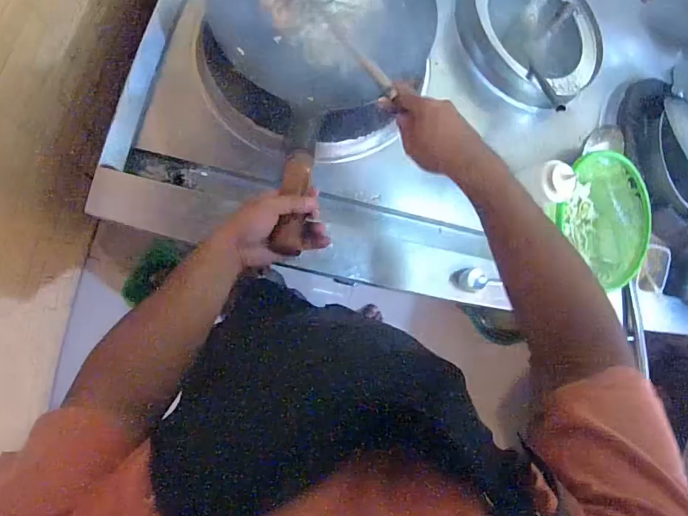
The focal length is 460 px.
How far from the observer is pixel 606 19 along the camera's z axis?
79.9cm

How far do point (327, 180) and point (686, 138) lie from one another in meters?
0.741

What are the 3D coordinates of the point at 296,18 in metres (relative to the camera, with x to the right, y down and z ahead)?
(-0.069, -0.387, 0.669)

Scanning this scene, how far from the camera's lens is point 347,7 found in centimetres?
65.4

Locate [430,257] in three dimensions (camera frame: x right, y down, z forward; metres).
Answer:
(0.148, 0.002, 0.777)

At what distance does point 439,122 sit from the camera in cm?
44.2

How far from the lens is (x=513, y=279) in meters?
0.393

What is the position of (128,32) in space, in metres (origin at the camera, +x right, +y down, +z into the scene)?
(-0.512, -0.535, 0.914)

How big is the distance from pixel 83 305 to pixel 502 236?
1.257m

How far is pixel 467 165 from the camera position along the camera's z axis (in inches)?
16.38

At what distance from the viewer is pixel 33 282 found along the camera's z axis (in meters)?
0.894

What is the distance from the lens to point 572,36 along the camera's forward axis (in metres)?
0.770

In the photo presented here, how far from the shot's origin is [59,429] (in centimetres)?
28.2

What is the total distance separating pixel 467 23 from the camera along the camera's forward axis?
0.763m
